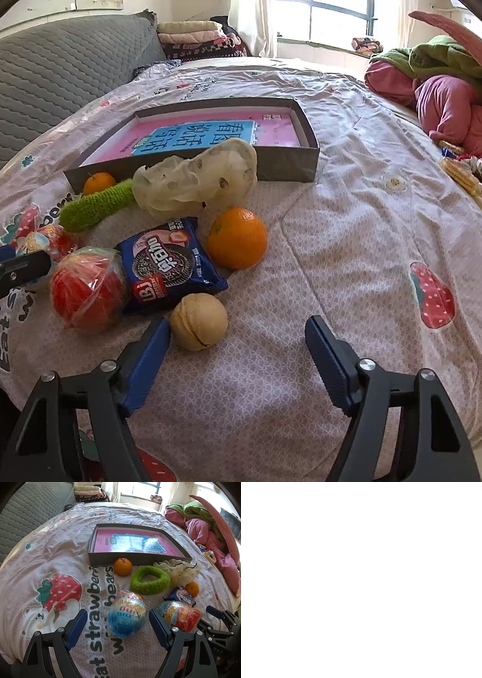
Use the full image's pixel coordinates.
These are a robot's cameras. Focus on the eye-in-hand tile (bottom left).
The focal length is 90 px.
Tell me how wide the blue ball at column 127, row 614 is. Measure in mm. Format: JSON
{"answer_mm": 49}
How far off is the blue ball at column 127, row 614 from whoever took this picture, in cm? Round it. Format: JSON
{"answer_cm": 10}
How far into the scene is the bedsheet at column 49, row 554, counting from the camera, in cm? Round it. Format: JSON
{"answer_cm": 22}
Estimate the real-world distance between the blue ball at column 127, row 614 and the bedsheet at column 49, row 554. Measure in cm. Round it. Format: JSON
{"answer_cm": 28}
